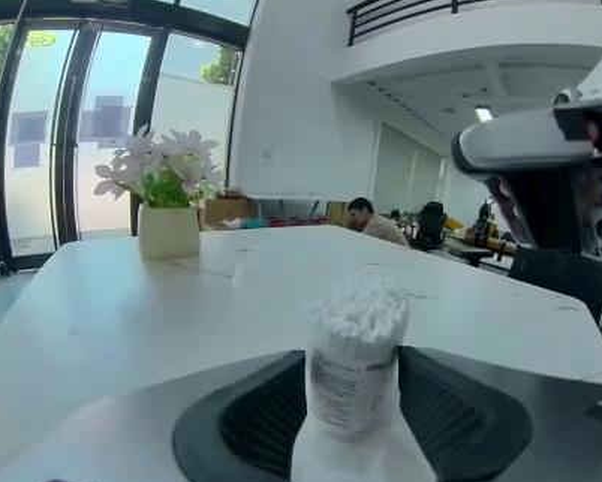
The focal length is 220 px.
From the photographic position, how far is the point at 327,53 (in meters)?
2.420

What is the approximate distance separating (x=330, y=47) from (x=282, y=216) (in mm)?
2312

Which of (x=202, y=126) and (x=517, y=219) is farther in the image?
(x=202, y=126)

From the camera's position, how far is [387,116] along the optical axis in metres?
3.172

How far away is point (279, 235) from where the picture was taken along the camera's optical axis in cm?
54.8

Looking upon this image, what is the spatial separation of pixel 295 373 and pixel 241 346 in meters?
0.102

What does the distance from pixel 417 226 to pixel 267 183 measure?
299.7cm

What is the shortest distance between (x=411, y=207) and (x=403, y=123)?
63.14 inches

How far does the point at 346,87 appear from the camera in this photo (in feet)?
8.874

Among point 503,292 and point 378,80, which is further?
point 378,80

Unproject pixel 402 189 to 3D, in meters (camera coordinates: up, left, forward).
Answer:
(0.986, -1.845, 3.853)

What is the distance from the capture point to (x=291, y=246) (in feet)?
1.540

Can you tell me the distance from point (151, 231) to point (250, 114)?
7.802 feet

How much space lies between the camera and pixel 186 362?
0.494ft

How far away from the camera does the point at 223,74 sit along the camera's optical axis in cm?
221.0

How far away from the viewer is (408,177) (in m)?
3.851

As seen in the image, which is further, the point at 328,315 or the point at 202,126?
the point at 202,126

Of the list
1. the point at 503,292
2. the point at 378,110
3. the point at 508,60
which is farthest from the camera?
the point at 378,110

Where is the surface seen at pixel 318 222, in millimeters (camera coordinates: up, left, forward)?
(201, -179, 2410)

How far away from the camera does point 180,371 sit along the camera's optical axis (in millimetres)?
142

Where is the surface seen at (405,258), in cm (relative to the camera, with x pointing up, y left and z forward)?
(-3.6, -21.3, 43.0)

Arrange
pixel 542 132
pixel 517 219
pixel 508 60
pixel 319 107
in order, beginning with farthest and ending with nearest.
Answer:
pixel 319 107 > pixel 508 60 > pixel 517 219 > pixel 542 132

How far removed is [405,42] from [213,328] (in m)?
2.861
